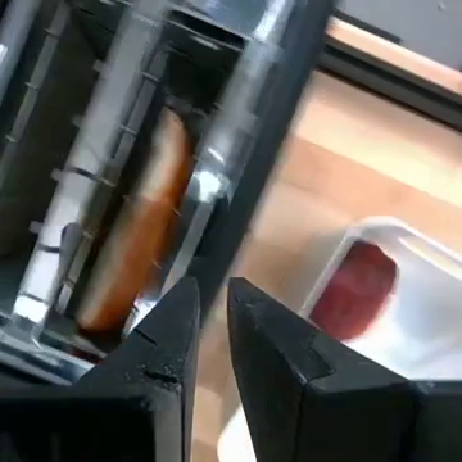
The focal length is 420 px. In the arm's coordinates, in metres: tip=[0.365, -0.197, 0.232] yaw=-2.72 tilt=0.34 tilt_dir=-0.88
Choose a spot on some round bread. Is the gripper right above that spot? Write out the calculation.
Round bread: pixel (144, 220)
Going straight down, the gripper lands at: (219, 270)
Gap right in the image ≈ -0.030 m
Gap up in the image ≈ 0.020 m
Image right, in the arm's axes = (cos(yaw), sin(yaw)) = (cos(-2.72), sin(-2.72)) = (-0.912, -0.409)
Image up, in the arm's axes = (-sin(yaw), cos(yaw)) = (0.409, -0.912)
Move = gap right · image right + gap up · image up = -0.030 · (-0.912, -0.409) + 0.020 · (0.409, -0.912) = (0.036, -0.006) m
New position = tip + move = (0.365, -0.197) + (0.036, -0.006) = (0.401, -0.203) m
Distance to move = √(0.036² + (-0.006)²) = 0.036 m
Lined up (within 0.02 m)? 0.036 ≥ 0.02, so no
